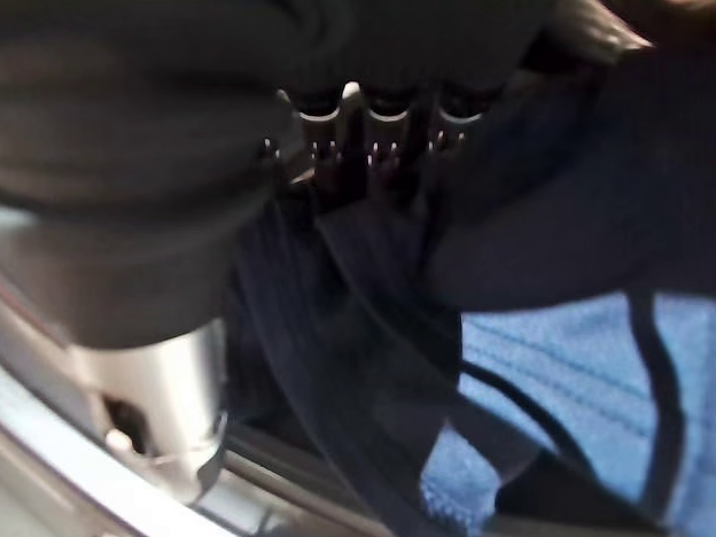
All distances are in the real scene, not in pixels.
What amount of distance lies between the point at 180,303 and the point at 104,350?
0.024 m

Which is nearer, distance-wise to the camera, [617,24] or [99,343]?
[99,343]

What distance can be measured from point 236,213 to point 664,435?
157mm

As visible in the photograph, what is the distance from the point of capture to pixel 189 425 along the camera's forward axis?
0.103 metres

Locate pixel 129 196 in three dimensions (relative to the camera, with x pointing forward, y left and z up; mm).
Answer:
(63, 41, 13)

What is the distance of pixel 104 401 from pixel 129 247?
54 millimetres

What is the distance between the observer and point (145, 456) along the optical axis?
10.3cm

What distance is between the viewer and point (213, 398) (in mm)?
105

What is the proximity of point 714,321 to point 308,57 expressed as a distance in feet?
0.495

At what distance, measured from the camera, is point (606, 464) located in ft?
0.418

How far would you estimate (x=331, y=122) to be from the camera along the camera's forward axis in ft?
0.391

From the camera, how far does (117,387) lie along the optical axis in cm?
9.1

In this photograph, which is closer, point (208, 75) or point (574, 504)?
point (208, 75)

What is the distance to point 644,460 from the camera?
0.419 feet

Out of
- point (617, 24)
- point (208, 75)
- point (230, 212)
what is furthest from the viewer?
point (617, 24)

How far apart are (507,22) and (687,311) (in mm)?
117

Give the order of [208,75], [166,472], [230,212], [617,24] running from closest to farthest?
[208,75] < [230,212] < [166,472] < [617,24]

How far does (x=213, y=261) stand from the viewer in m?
0.080

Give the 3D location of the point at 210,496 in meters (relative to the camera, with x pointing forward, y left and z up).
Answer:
(0.169, 0.072, -0.111)

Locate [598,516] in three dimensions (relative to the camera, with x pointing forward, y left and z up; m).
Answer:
(0.136, -0.090, -0.093)

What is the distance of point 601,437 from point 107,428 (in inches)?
6.26

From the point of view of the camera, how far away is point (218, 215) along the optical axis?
73 mm

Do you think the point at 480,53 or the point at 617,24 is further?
the point at 617,24
